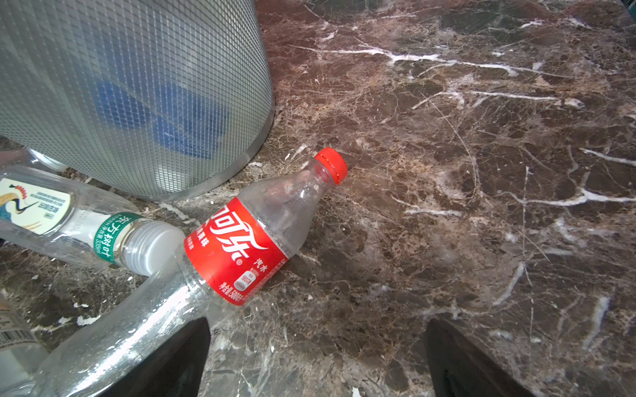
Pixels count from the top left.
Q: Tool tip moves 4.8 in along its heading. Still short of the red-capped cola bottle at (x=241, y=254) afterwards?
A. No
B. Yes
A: A.
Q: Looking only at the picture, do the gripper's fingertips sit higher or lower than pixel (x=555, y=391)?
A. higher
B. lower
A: A.
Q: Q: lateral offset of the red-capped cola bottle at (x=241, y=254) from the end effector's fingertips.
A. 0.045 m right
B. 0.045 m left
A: B.
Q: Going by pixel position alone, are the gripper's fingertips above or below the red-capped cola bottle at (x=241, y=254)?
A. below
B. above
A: A.
